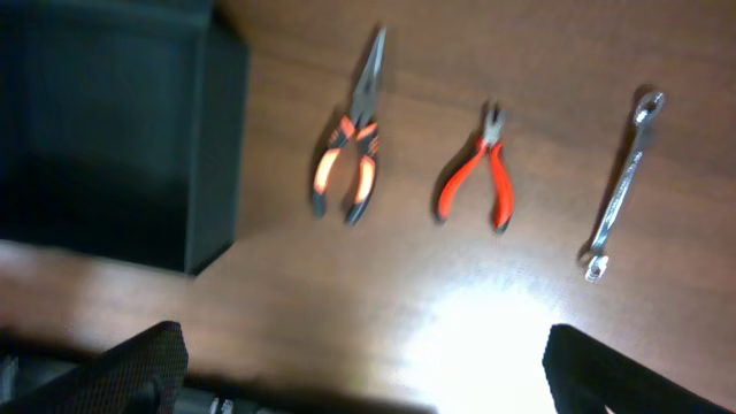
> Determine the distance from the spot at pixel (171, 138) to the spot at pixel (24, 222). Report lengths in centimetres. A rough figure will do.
roughly 14 cm
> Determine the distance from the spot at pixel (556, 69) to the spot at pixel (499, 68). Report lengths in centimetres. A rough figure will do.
roughly 5 cm
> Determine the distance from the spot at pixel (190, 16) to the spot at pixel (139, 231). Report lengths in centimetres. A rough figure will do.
roughly 22 cm
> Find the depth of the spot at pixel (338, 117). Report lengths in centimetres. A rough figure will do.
roughly 33 cm
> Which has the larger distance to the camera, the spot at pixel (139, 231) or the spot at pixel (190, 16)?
the spot at pixel (139, 231)
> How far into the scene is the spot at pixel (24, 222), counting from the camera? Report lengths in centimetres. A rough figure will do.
roughly 32 cm
